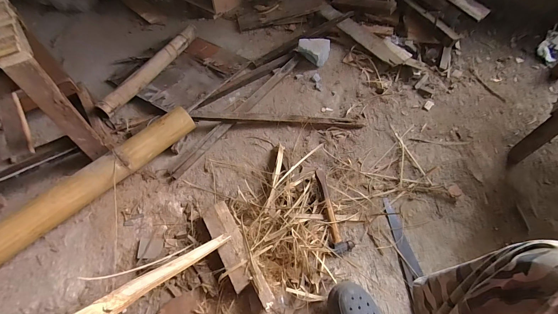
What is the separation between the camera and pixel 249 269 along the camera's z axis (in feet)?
2.193

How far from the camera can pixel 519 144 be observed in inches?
33.75

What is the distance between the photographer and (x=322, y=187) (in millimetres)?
788

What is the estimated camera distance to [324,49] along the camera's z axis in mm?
1070

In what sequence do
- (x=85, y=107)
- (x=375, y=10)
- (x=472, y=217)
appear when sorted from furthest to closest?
(x=375, y=10), (x=85, y=107), (x=472, y=217)

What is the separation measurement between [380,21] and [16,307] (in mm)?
1597

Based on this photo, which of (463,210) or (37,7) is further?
(37,7)

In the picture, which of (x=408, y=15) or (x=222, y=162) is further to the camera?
(x=408, y=15)

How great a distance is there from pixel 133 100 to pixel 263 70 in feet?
1.716

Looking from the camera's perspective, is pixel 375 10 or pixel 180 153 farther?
pixel 375 10

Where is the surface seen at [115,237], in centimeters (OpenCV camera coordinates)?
(-47.3, 23.3, 74.4)

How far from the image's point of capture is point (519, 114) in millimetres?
947

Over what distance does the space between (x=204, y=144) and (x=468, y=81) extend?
3.519ft

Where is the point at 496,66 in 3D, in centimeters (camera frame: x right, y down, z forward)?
(91.0, -37.9, 107.9)

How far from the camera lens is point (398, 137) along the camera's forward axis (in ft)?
3.017

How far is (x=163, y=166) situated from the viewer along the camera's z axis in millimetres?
867

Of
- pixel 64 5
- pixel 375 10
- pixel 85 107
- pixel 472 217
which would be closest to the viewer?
pixel 472 217

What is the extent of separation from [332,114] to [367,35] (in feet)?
1.327

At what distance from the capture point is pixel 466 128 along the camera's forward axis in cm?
94.1

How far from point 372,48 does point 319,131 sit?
0.448 m

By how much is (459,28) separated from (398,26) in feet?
0.885

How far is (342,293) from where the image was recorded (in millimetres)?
620

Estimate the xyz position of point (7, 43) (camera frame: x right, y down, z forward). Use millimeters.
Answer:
(-603, -253, 573)
